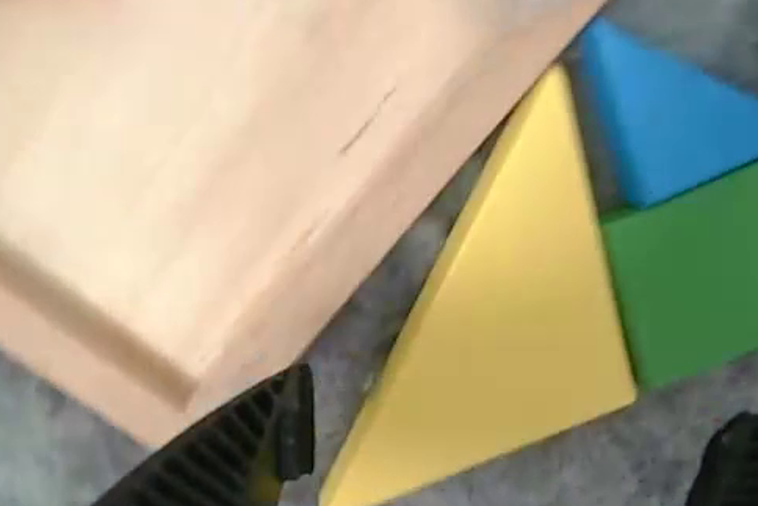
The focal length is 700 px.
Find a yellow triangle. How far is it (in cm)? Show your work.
Location: (508, 357)
Opposite edges: (424, 285), (635, 392)
Size in pixels = √((635 - 424)² + (392 - 285)²) = 237 px
Real size ≈ 4.9 cm
Depth = focal length · real size / size in pixels = 700 · 4.9 / 237 = 14.5 cm
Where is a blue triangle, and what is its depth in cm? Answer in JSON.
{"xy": [682, 127], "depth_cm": 12.8}
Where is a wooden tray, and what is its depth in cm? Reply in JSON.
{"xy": [143, 177], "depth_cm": 13.0}
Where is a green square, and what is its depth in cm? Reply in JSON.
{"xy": [707, 267], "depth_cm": 13.6}
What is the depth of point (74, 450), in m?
0.142
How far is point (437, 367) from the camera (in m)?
0.136
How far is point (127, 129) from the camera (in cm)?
12.7
